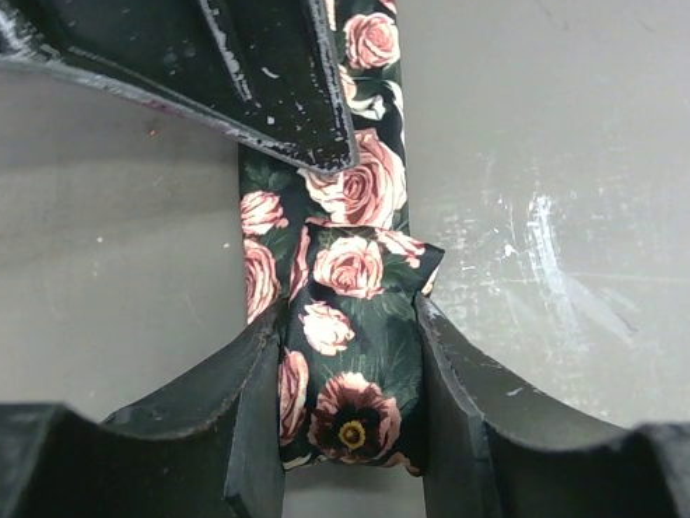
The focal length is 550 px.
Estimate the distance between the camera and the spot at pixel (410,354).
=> 4.9 inches
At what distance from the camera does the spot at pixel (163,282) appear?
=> 6.2 inches
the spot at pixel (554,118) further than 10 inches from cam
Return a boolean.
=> False
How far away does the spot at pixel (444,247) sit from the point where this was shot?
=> 6.3 inches
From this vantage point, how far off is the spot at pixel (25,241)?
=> 6.4 inches
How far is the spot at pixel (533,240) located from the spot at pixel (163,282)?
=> 4.3 inches
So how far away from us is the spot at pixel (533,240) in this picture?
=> 6.3 inches
